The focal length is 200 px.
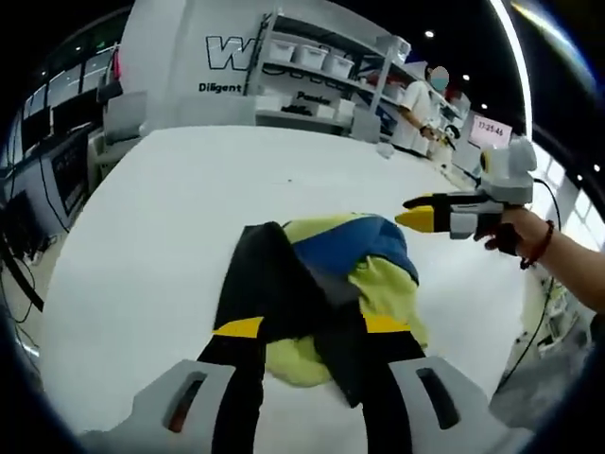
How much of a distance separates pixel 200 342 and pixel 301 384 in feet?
0.335

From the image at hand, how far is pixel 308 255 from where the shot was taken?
8.34 inches

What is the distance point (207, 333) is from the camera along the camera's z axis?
0.525 ft

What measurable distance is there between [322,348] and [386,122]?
3652mm

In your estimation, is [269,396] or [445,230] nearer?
[269,396]

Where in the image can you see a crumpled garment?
[345,252]

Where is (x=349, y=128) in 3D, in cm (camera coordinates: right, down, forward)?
(52.9, -122.6, 224.2)

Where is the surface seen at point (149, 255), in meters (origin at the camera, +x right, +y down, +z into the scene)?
(-0.207, 0.038, 0.203)

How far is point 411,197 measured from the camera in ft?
1.904

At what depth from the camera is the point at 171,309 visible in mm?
164

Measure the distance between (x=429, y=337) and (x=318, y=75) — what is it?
2985 millimetres

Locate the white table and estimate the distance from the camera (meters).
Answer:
[189,208], 0.296 meters

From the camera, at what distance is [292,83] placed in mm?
2151

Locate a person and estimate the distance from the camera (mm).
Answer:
[420,99], 1152 mm

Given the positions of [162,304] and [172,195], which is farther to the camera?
[172,195]

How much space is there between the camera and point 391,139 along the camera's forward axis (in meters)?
1.495

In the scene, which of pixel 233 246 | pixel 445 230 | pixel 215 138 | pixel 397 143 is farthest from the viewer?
pixel 397 143

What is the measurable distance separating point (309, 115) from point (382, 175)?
168.5 centimetres

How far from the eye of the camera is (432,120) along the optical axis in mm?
1267

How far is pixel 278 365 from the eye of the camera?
146 mm
